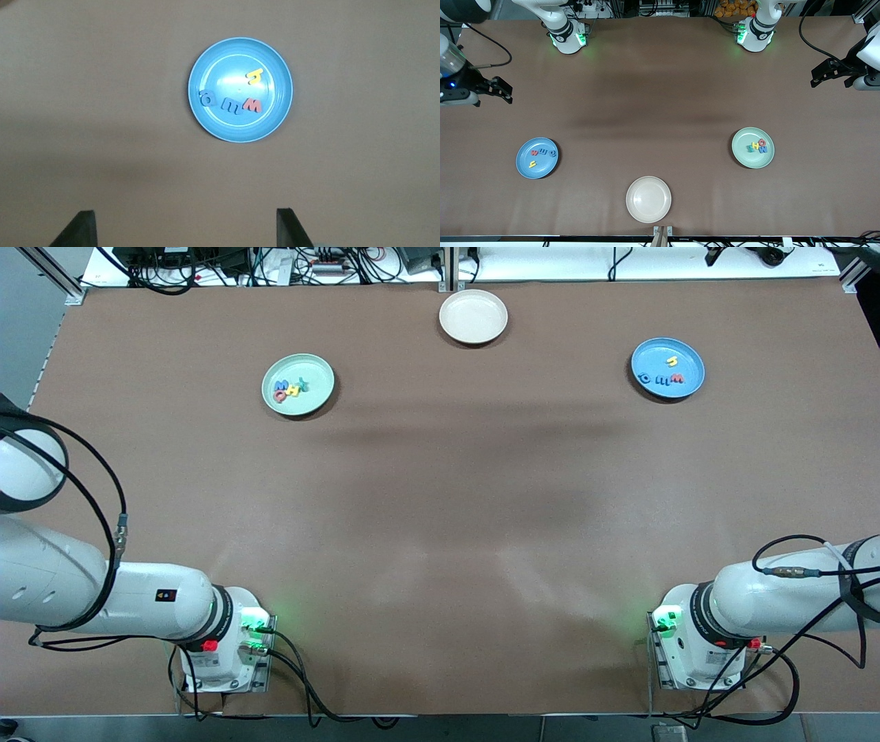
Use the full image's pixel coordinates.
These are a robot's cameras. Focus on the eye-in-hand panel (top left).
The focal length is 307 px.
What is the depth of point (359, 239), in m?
0.616
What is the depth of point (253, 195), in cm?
60.1
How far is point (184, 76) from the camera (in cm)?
58.9
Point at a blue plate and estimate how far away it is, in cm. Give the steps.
Position in the image: (241, 89)
Edges: (234, 37), (247, 141)
Size in pixels = sqrt((247 - 234)^2 + (141 - 37)^2) = 105 px
Physical size ≈ 19.7 cm
Distance = focal length * physical size / size in pixels = 307 * 19.7 / 105 = 57.6 cm
